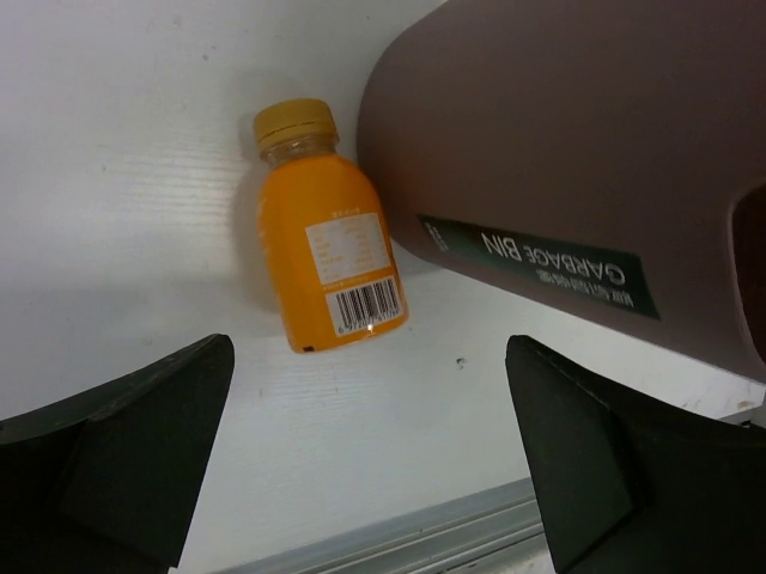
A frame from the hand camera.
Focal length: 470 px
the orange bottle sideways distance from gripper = Left: 2.2 cm.
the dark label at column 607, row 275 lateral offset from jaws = Right: 7.3 cm.
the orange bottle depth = 20.6 cm.
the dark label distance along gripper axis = 1.2 cm.
